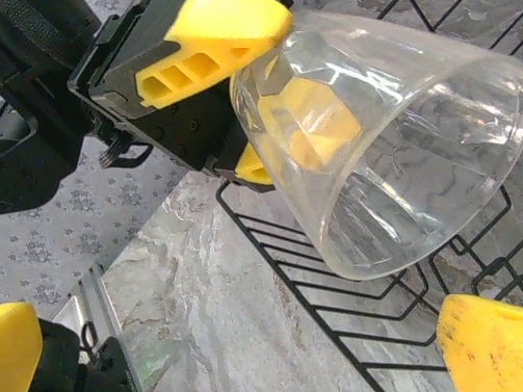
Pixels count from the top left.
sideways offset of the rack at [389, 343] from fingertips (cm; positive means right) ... 12.5
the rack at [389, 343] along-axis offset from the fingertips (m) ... 0.164
